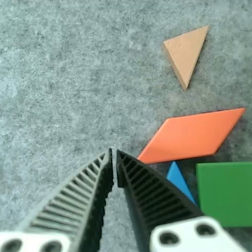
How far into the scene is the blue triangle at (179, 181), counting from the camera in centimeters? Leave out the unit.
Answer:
13.4
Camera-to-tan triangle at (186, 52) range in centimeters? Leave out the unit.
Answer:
15.8
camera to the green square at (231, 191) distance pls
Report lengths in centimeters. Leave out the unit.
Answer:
13.1
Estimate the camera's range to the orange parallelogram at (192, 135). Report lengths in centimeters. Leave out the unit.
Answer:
14.0
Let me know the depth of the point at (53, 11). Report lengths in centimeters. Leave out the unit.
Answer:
17.6
